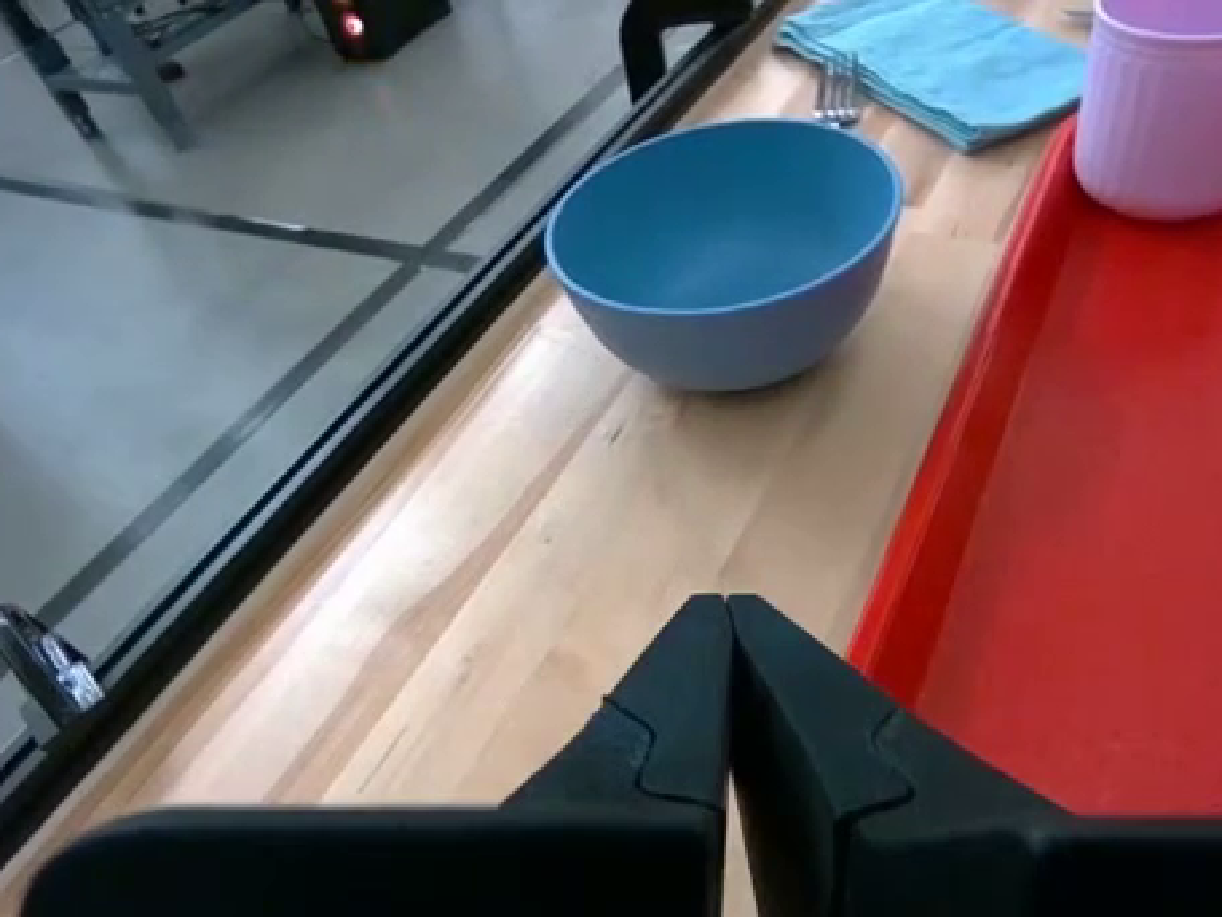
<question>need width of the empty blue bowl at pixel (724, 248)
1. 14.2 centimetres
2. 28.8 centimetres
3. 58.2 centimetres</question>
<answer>1</answer>
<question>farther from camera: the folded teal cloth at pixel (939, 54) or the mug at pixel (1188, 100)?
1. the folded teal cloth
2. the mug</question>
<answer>1</answer>
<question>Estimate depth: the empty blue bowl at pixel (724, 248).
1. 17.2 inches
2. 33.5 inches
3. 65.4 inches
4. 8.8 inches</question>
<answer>1</answer>
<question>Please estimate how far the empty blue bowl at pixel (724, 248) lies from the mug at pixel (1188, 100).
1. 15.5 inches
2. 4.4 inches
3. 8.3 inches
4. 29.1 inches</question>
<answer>3</answer>
